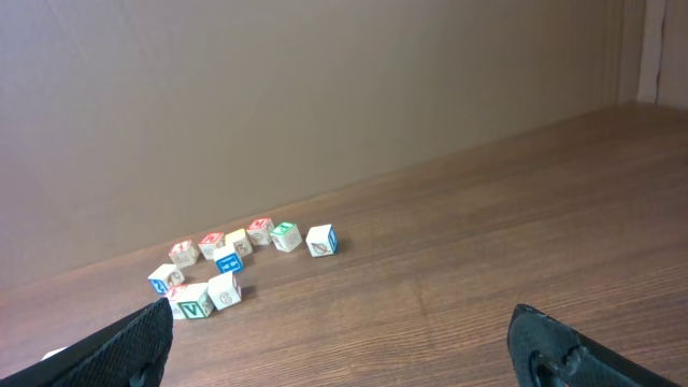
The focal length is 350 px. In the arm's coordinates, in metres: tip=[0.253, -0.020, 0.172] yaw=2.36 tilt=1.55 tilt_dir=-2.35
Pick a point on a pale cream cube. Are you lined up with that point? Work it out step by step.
Pale cream cube: at (223, 286)
Going straight down, the gripper lands: below the picture
Error right in the picture ≈ -0.193 m
Error up in the picture ≈ 0.255 m
Picture right, in the arm's axes = (cos(yaw), sin(yaw)) = (cos(2.36), sin(2.36)) = (-0.710, 0.704)
Picture up, in the arm's axes = (-sin(yaw), cos(yaw)) = (-0.704, -0.710)
Move = error right × picture right + error up × picture up = -0.193 × (-0.710, 0.704) + 0.255 × (-0.704, -0.710) = (-0.042, -0.317) m
Target = tip + move = (0.253, -0.020) + (-0.042, -0.317) = (0.211, -0.337) m
Distance to move = √((-0.042)² + (-0.317)²) = 0.320 m
Lined up (within 0.02 m)? 0.320 ≥ 0.02, so no
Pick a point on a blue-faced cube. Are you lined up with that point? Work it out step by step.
Blue-faced cube: at (320, 240)
Going straight down, the gripper lands: below the picture
Error right in the picture ≈ -0.075 m
Error up in the picture ≈ 0.307 m
Picture right, in the arm's axes = (cos(yaw), sin(yaw)) = (cos(2.36), sin(2.36)) = (-0.710, 0.704)
Picture up, in the arm's axes = (-sin(yaw), cos(yaw)) = (-0.704, -0.710)
Move = error right × picture right + error up × picture up = -0.075 × (-0.710, 0.704) + 0.307 × (-0.704, -0.710) = (-0.163, -0.271) m
Target = tip + move = (0.253, -0.020) + (-0.163, -0.271) = (0.090, -0.291) m
Distance to move = √((-0.163)² + (-0.271)²) = 0.316 m
Lined up (within 0.02 m)? 0.316 ≥ 0.02, so no
